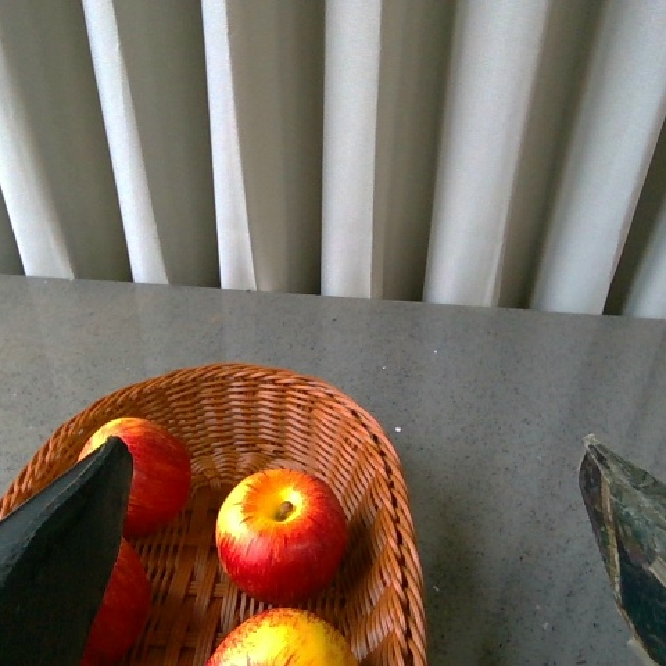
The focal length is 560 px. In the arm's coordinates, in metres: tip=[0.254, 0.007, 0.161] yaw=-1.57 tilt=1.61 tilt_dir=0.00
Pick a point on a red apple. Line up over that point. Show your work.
Red apple: at (280, 527)
Where the gripper would land: below the picture
Offset right in the picture: about -0.016 m
Offset up in the picture: about 0.130 m
Picture right, in the arm's axes = (cos(yaw), sin(yaw)) = (cos(-1.57), sin(-1.57)) = (0.001, -1.000)
Picture up, in the arm's axes = (-sin(yaw), cos(yaw)) = (1.000, 0.001)
Move = offset right * picture right + offset up * picture up = -0.016 * (0.001, -1.000) + 0.130 * (1.000, 0.001) = (0.130, 0.016) m
Goal = tip + move = (0.254, 0.007) + (0.130, 0.016) = (0.384, 0.023) m
Length of the move = sqrt(0.130^2 + 0.016^2) = 0.131 m
Lined up before the move (within 0.02 m)? 0.131 >= 0.02, so no
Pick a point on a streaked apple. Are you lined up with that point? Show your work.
Streaked apple: at (278, 637)
Where the gripper would land: below the picture
Offset right in the picture: about -0.015 m
Offset up in the picture: about 0.065 m
Picture right, in the arm's axes = (cos(yaw), sin(yaw)) = (cos(-1.57), sin(-1.57)) = (0.001, -1.000)
Picture up, in the arm's axes = (-sin(yaw), cos(yaw)) = (1.000, 0.001)
Move = offset right * picture right + offset up * picture up = -0.015 * (0.001, -1.000) + 0.065 * (1.000, 0.001) = (0.065, 0.015) m
Goal = tip + move = (0.254, 0.007) + (0.065, 0.015) = (0.319, 0.022) m
Length of the move = sqrt(0.065^2 + 0.015^2) = 0.067 m
Lined up (within 0.02 m)? 0.067 >= 0.02, so no
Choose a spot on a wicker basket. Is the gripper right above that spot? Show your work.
Wicker basket: at (247, 419)
Where the gripper would land: below the picture
Offset right in the picture: about -0.045 m
Offset up in the picture: about 0.277 m
Picture right, in the arm's axes = (cos(yaw), sin(yaw)) = (cos(-1.57), sin(-1.57)) = (0.001, -1.000)
Picture up, in the arm's axes = (-sin(yaw), cos(yaw)) = (1.000, 0.001)
Move = offset right * picture right + offset up * picture up = -0.045 * (0.001, -1.000) + 0.277 * (1.000, 0.001) = (0.277, 0.045) m
Goal = tip + move = (0.254, 0.007) + (0.277, 0.045) = (0.531, 0.052) m
Length of the move = sqrt(0.277^2 + 0.045^2) = 0.281 m
Lined up (within 0.02 m)? 0.281 >= 0.02, so no
